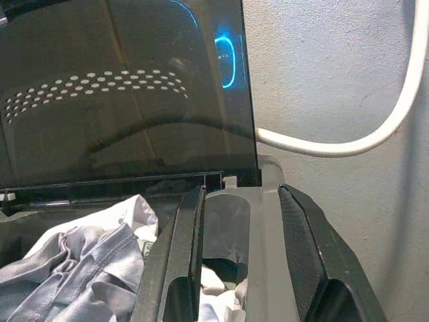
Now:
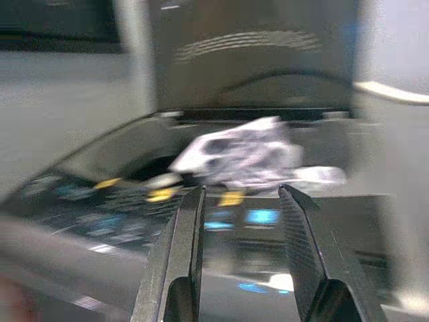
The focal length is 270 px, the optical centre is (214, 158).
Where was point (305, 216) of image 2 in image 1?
on the gripper
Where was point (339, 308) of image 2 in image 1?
on the gripper
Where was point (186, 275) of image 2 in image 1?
on the gripper
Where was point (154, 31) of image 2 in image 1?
out of view
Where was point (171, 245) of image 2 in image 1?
on the gripper
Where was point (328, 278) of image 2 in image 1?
on the gripper
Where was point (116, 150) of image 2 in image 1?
out of view
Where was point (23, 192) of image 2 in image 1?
out of view
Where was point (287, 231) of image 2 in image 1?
on the gripper
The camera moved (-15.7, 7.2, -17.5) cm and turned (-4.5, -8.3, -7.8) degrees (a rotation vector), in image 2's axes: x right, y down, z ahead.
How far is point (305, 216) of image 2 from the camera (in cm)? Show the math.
In image 1: it moves with the camera, so can't triangulate
Estimated depth ≈ 8.4 cm
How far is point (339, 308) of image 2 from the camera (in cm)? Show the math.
In image 1: it moves with the camera, so can't triangulate
Estimated depth ≈ 6.7 cm
